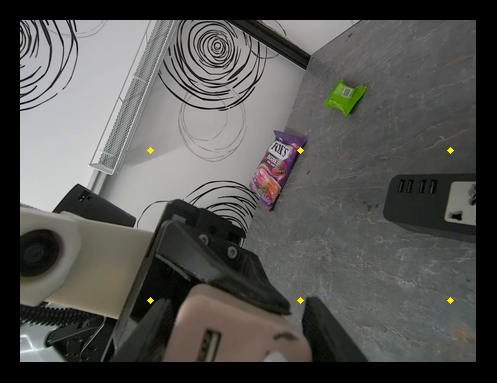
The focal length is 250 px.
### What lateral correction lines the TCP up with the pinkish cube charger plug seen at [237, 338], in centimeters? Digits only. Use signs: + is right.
-0.1

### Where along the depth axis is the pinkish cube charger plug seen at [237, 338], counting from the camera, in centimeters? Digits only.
6.9

